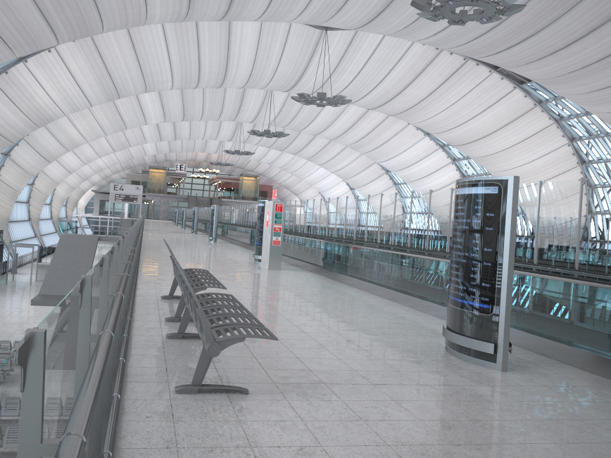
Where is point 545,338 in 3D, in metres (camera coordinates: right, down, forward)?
(2.66, 1.22, 7.06)

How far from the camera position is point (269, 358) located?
19.3ft

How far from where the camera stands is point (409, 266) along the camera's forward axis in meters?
10.9

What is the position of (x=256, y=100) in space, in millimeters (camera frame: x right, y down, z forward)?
(-4883, -12774, 61817)

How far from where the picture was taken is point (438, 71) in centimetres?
4508

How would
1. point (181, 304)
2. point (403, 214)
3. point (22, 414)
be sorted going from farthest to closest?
1. point (403, 214)
2. point (181, 304)
3. point (22, 414)

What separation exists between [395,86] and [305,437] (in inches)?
1786

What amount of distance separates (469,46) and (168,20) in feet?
52.9

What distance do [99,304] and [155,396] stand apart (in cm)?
167

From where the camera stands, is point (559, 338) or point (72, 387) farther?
point (559, 338)

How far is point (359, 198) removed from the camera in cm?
1826

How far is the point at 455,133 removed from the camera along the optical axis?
51.8m

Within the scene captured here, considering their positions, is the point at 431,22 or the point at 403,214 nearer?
the point at 403,214

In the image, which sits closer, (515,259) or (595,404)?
(595,404)

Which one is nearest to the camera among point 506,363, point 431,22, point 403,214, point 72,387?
point 72,387

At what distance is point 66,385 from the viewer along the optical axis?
1.76 metres

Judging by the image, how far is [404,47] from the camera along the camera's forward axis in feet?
141

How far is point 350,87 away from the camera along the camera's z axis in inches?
1891

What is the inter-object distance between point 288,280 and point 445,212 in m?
3.69

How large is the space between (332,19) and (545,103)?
824 inches

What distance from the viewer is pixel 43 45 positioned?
28479 mm

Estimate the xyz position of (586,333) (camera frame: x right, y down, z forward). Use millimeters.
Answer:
(2901, 1084, 6585)

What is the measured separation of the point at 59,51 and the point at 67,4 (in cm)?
1435
